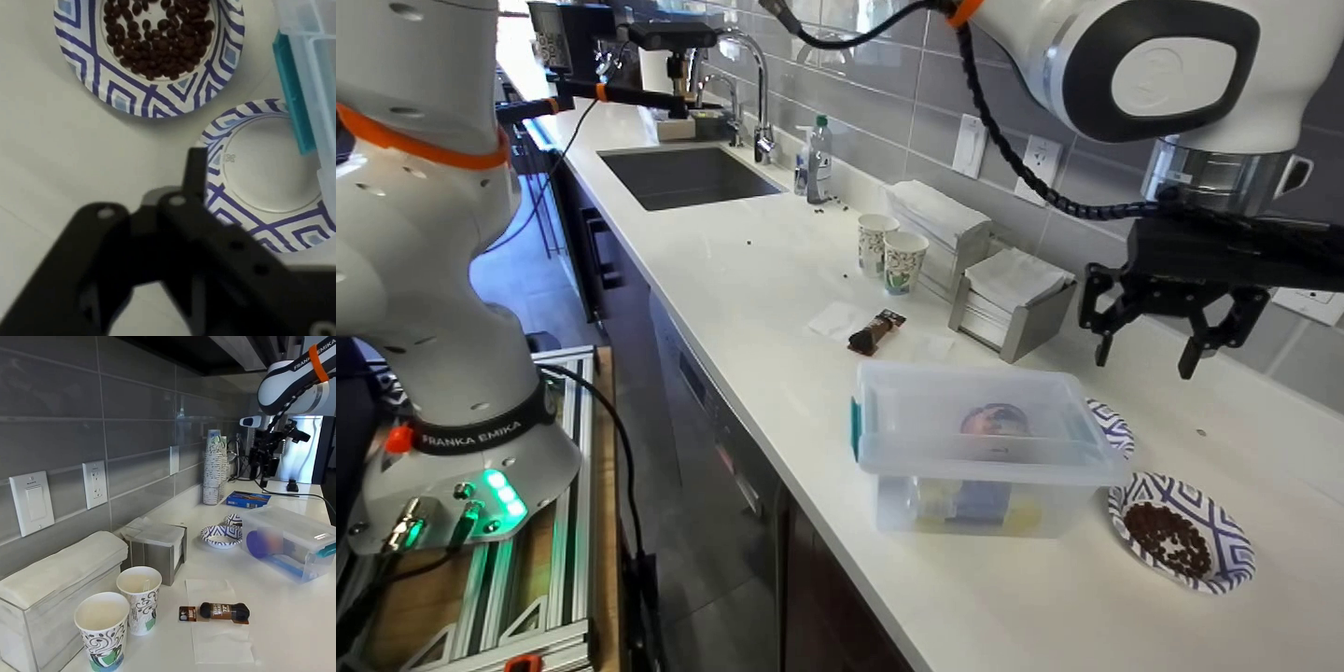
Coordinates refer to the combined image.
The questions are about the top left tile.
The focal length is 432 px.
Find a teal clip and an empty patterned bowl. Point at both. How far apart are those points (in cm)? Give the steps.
Teal clip: pixel (293, 92), depth ≈ 26.5 cm
Empty patterned bowl: pixel (272, 165), depth ≈ 40.7 cm
Difference in the image plane ≈ 5.8 cm
Depth difference = 40.7 − 26.5 = 14.2 cm
Straight-line distance = √(difference in the image plane² + depth difference²) = √(5.8² + 14.2²) = 15.3 cm
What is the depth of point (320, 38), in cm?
24.0
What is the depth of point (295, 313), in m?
0.07
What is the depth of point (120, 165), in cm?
42.7
